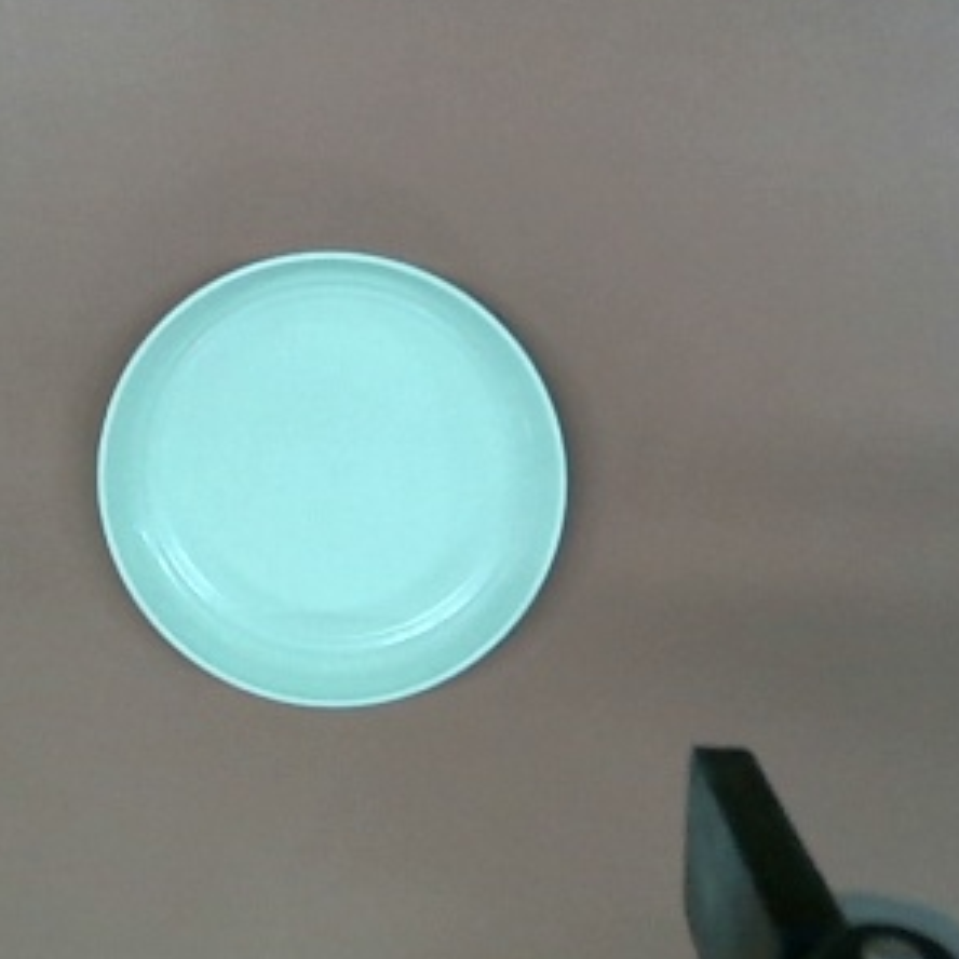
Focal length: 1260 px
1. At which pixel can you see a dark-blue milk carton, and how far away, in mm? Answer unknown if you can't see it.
unknown
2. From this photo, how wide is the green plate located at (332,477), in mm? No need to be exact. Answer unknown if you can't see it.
Around 200mm
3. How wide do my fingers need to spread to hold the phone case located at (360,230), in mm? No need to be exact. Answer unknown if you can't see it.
unknown
